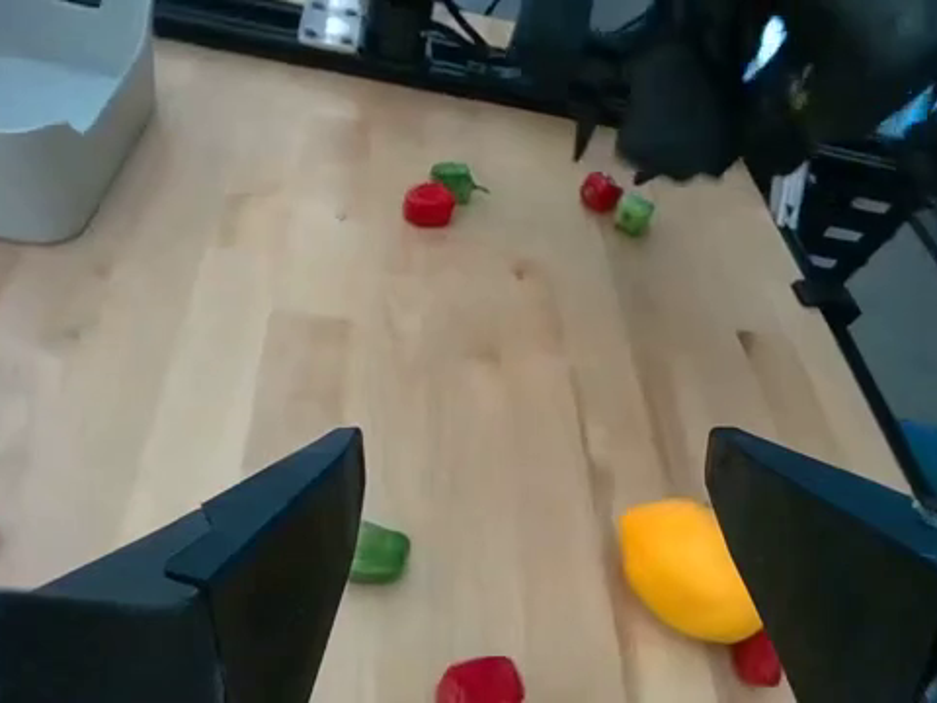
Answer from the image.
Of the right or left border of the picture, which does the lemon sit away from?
Left
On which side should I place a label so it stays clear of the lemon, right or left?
Left
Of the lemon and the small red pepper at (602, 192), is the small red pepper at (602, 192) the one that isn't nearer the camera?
Yes
